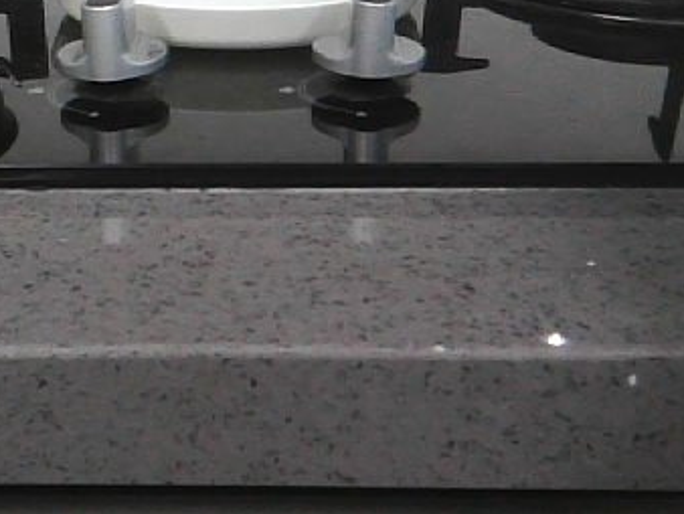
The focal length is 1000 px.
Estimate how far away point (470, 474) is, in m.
0.24
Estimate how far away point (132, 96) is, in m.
0.36
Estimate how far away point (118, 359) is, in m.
0.23
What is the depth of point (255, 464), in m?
0.24
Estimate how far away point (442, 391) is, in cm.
23.6
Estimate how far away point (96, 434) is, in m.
0.24
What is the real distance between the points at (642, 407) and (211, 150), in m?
0.64
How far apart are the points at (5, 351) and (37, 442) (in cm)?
2.6
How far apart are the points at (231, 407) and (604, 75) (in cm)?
68.8
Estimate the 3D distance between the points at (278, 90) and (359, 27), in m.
0.07
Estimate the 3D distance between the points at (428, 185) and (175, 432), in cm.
11.8
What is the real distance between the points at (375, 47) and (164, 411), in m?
0.16
